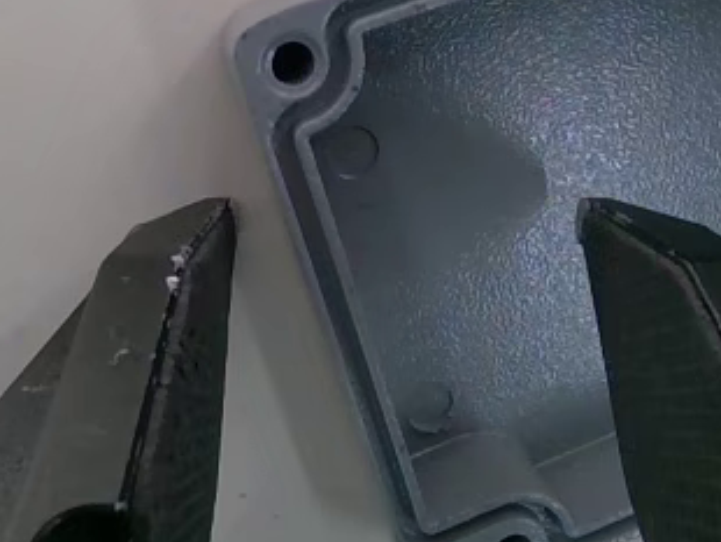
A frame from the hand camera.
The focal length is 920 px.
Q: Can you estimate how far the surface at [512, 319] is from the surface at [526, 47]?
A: 1.2 inches.
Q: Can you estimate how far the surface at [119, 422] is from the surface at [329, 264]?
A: 1.3 inches.
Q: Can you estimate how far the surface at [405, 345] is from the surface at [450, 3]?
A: 1.5 inches.
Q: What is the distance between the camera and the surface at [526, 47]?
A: 3.9 inches.
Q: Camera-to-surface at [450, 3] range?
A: 3.6 inches.
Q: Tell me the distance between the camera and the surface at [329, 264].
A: 3.6 inches.
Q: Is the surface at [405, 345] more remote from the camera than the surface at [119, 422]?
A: Yes.
